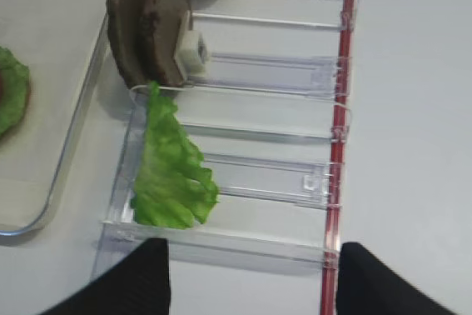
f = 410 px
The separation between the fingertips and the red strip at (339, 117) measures 254 millimeters.
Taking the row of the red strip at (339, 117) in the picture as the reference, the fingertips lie below it.
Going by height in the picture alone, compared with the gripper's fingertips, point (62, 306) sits lower.
